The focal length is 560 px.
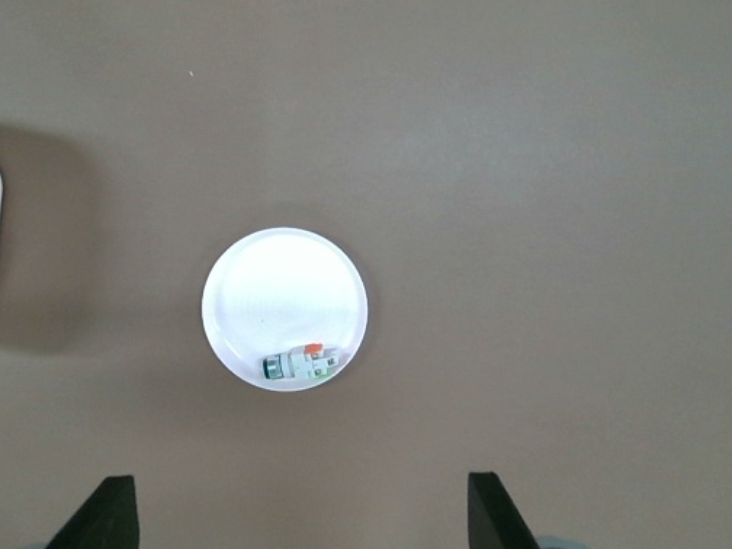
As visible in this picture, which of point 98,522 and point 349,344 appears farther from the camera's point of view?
point 349,344

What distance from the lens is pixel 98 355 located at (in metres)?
0.638

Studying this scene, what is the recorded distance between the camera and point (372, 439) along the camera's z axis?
0.657 m

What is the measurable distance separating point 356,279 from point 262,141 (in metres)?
0.185

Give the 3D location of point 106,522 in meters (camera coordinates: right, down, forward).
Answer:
(-0.060, 0.058, 0.126)

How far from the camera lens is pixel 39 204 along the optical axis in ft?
2.030

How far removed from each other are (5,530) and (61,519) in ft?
0.241

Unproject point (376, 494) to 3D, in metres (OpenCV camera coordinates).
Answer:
(0.012, 0.261, 0.664)

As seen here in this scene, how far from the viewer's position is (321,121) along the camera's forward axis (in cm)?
61.9

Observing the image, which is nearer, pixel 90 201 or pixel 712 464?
pixel 90 201

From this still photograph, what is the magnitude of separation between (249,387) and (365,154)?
0.297 metres

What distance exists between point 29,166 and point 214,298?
0.842 feet

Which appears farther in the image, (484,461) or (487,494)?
(484,461)

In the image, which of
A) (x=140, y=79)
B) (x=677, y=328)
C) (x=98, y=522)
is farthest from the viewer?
(x=677, y=328)

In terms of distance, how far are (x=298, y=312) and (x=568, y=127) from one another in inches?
14.27

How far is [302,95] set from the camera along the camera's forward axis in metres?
0.615

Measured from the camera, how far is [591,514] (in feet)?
2.210

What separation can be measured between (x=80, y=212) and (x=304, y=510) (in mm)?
434

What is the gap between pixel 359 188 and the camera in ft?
2.059

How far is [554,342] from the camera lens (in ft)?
2.135

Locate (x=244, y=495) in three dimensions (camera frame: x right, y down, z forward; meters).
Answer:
(-0.145, 0.265, 0.661)

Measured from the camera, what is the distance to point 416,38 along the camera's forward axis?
2.007ft

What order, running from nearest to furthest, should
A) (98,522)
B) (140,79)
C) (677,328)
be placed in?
(98,522) < (140,79) < (677,328)
